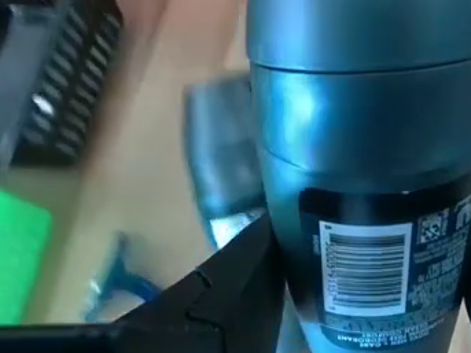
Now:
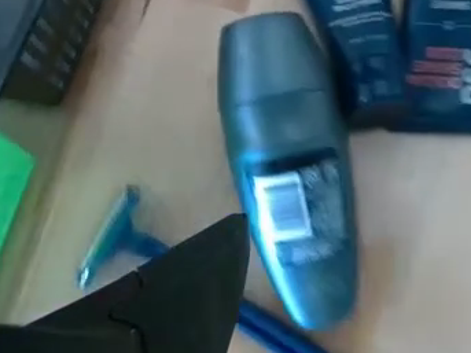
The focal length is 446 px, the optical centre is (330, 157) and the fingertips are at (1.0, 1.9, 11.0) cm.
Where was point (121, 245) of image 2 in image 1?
[117, 286]
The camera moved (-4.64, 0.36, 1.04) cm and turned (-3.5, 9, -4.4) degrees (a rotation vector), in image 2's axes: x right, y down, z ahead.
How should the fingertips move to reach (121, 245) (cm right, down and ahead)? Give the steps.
Same point in image 1: (117, 286)
Lens distortion: small
With the camera's turn undone = (117, 286) rotated by (3.5, -9, 4.4) degrees = (18, 247)
Shift in x = 18 - 121 = -103 px
Pixels from centre = 18 - 330 = -312 px
Depth = (focal length * move right - pixels from centre * move ahead) / shift = (446 * (-4.64) - (-312) * 1.04) / (-103) = (-2069.44 - (-324.48)) / (-103) = -1744.96 / (-103) = 16.9 cm
Right of the camera = (x - centre x) * depth / focal length = (121 - 330) * 16.9 / 446 = -7.9 cm
Down from the camera = (y - centre y) * depth / focal length = (245 - 157) * 16.9 / 446 = 3.3 cm
From the fingertips = (right, down, depth) - fingertips = (-7.9, 3.3, 16.9) - (1.0, 1.9, 11.0) = (-8.9, 1.4, 5.9) cm
If I closed now, would that point be between the fingertips? no
